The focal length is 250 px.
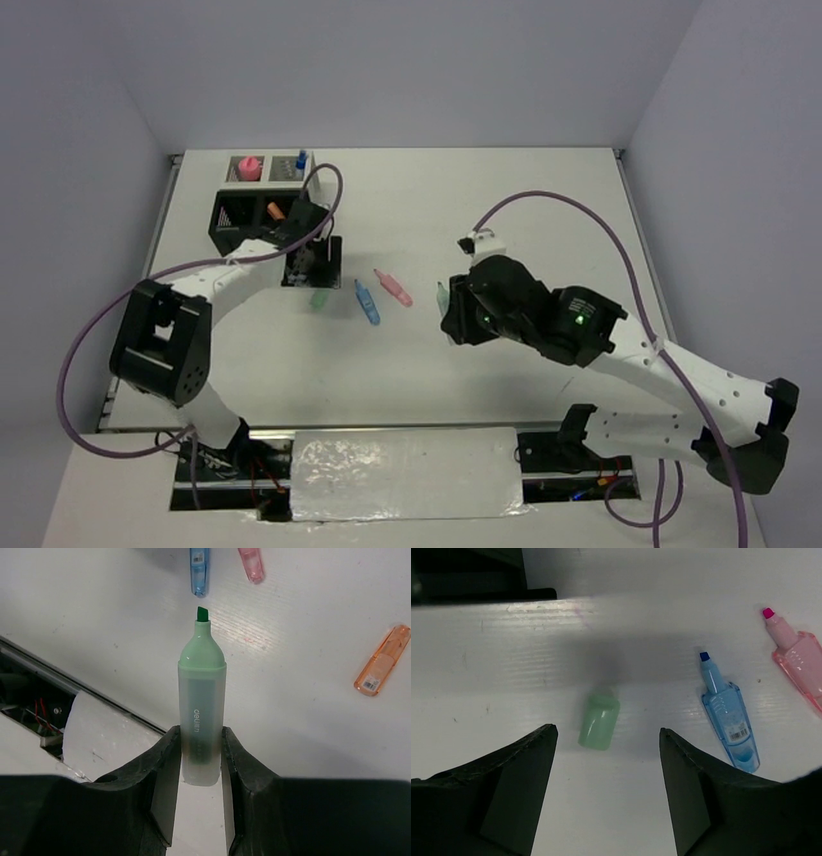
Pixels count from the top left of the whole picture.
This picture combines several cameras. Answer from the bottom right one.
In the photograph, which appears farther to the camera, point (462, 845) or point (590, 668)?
point (590, 668)

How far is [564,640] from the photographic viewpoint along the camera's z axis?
0.565ft

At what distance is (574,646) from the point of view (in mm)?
174

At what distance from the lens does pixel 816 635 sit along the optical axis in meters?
0.18

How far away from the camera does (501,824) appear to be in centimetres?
8.3

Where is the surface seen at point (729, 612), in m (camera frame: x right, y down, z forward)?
(0.076, -0.061, 0.169)

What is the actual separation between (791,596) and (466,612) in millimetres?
215

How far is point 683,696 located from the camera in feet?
0.63

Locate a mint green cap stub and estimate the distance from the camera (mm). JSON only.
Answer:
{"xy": [599, 721], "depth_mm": 182}

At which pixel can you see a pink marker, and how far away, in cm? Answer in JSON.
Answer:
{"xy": [799, 659], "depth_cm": 17.1}

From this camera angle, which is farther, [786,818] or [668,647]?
[668,647]

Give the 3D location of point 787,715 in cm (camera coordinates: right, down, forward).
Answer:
(13.6, 0.9, 20.0)

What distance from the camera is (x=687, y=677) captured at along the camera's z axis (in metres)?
0.18

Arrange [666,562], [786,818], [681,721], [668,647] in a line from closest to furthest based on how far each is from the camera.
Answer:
[786,818] < [666,562] < [668,647] < [681,721]

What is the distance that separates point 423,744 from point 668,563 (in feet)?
0.74

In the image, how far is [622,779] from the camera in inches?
8.61

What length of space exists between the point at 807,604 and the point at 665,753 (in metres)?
0.14

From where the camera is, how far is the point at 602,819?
0.23 metres

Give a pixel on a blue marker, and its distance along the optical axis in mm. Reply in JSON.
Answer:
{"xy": [729, 718], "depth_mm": 185}

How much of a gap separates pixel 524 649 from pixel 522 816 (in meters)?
0.11
